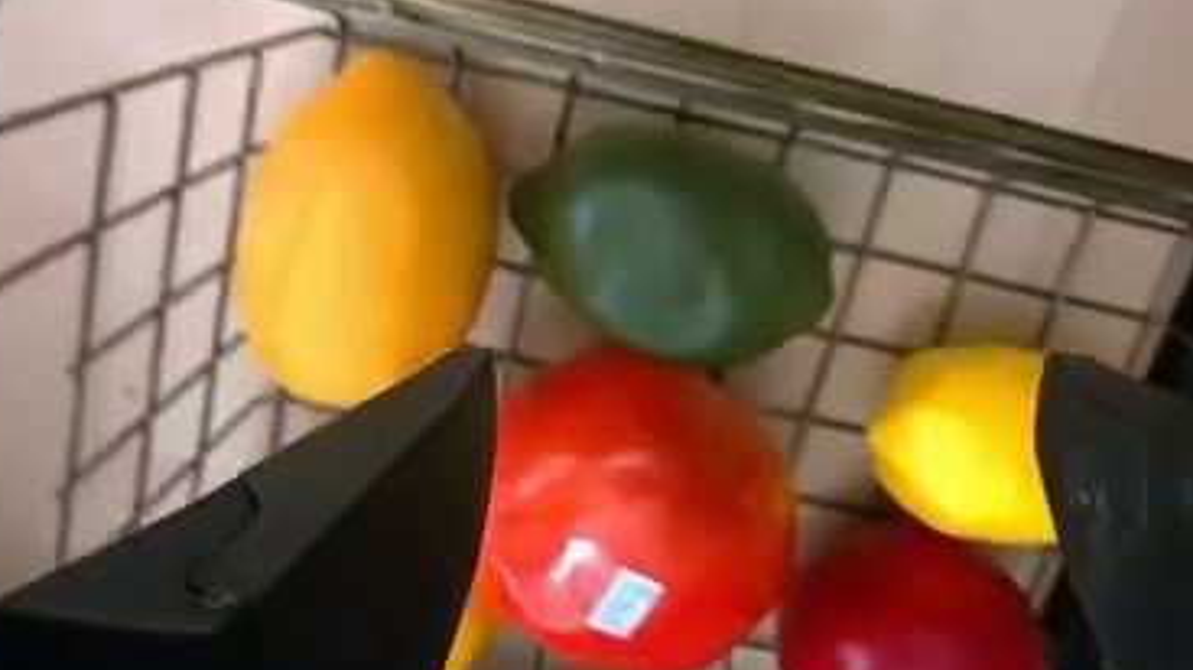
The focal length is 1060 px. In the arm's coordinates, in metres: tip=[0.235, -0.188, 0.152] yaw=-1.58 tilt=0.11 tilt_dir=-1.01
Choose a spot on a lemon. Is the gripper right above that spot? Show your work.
Lemon: at (957, 460)
Where the gripper would land: (631, 136)
Error right in the image ≈ 0.076 m
Error up in the image ≈ -0.076 m
Image right, in the arm's axes = (cos(yaw), sin(yaw)) = (cos(-1.58), sin(-1.58)) = (-0.009, -1.000)
Image up, in the arm's axes = (-sin(yaw), cos(yaw)) = (1.000, -0.009)
Move = error right * image right + error up * image up = 0.076 * (-0.009, -1.000) + (-0.076) * (1.000, -0.009) = (-0.077, -0.075) m
Goal = tip + move = (0.235, -0.188) + (-0.077, -0.075) = (0.158, -0.263) m
Length of the move = sqrt((-0.077)^2 + (-0.075)^2) = 0.107 m
Lined up (within 0.02 m)? 0.107 >= 0.02, so no
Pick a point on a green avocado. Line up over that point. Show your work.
Green avocado: at (674, 235)
Where the gripper would land: (631, 136)
Error right in the image ≈ 0.008 m
Error up in the image ≈ -0.019 m
Image right, in the arm's axes = (cos(yaw), sin(yaw)) = (cos(-1.58), sin(-1.58)) = (-0.009, -1.000)
Image up, in the arm's axes = (-sin(yaw), cos(yaw)) = (1.000, -0.009)
Move = error right * image right + error up * image up = 0.008 * (-0.009, -1.000) + (-0.019) * (1.000, -0.009) = (-0.019, -0.008) m
Goal = tip + move = (0.235, -0.188) + (-0.019, -0.008) = (0.216, -0.196) m
Length of the move = sqrt((-0.019)^2 + (-0.008)^2) = 0.021 m
Lined up before the move (within 0.02 m)? 0.021 >= 0.02, so no
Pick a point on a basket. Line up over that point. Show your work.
Basket: at (1028, 235)
Where the gripper would land: (631, 136)
Error right in the image ≈ 0.111 m
Error up in the image ≈ -0.037 m
Image right, in the arm's axes = (cos(yaw), sin(yaw)) = (cos(-1.58), sin(-1.58)) = (-0.009, -1.000)
Image up, in the arm's axes = (-sin(yaw), cos(yaw)) = (1.000, -0.009)
Move = error right * image right + error up * image up = 0.111 * (-0.009, -1.000) + (-0.037) * (1.000, -0.009) = (-0.038, -0.111) m
Goal = tip + move = (0.235, -0.188) + (-0.038, -0.111) = (0.197, -0.299) m
Length of the move = sqrt((-0.038)^2 + (-0.111)^2) = 0.117 m
Lined up before the move (within 0.02 m)? 0.117 >= 0.02, so no
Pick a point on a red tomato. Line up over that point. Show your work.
Red tomato: at (638, 531)
Where the gripper would land: (631, 136)
Error right in the image ≈ 0.000 m
Error up in the image ≈ -0.082 m
Image right, in the arm's axes = (cos(yaw), sin(yaw)) = (cos(-1.58), sin(-1.58)) = (-0.009, -1.000)
Image up, in the arm's axes = (-sin(yaw), cos(yaw)) = (1.000, -0.009)
Move = error right * image right + error up * image up = 0.000 * (-0.009, -1.000) + (-0.082) * (1.000, -0.009) = (-0.082, 0.001) m
Goal = tip + move = (0.235, -0.188) + (-0.082, 0.001) = (0.153, -0.187) m
Length of the move = sqrt((-0.082)^2 + 0.001^2) = 0.082 m
Lined up before the move (within 0.02 m)? 0.082 >= 0.02, so no
